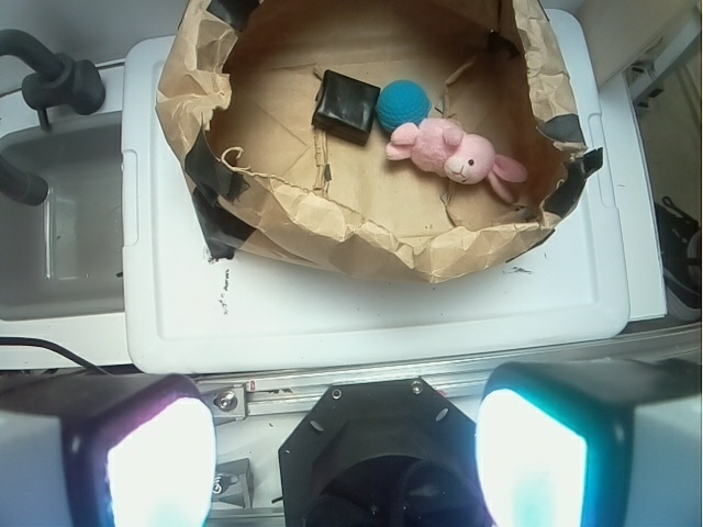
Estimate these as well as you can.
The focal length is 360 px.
Input: Let me check the distance from the surface at column 477, row 31 to the surface at column 557, row 67.
Output: around 4.6 inches
Input: At which pixel can you see a metal rail, and how far away, in inches? Not visible? Then just say "null".
Output: column 297, row 391, 12.4 inches
Input: Camera-to-black box range? Not visible? Then just say "null".
Output: around 11.3 inches
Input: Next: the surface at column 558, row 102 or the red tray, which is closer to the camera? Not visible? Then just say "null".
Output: null
Input: How much distance separates the camera from the surface at column 498, row 278?
Output: around 12.3 inches
